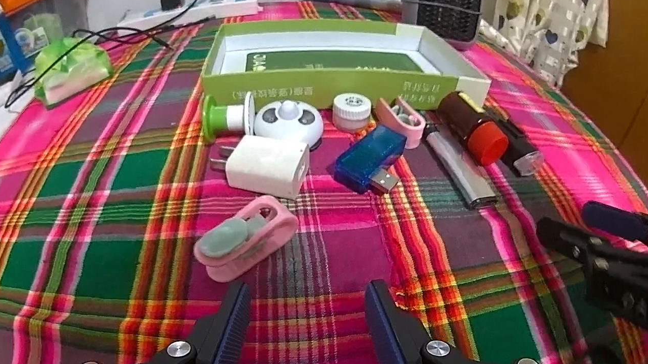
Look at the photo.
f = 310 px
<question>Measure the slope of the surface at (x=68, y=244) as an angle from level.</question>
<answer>~0°</answer>
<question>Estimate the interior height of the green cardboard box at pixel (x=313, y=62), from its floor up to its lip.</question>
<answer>~33 mm</answer>
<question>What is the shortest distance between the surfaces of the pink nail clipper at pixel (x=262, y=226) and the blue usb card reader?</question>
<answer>~42 mm</answer>
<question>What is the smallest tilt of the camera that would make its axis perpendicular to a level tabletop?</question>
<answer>~46°</answer>
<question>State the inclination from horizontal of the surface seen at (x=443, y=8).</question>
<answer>~84°</answer>
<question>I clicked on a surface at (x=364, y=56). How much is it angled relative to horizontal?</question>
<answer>~2°</answer>
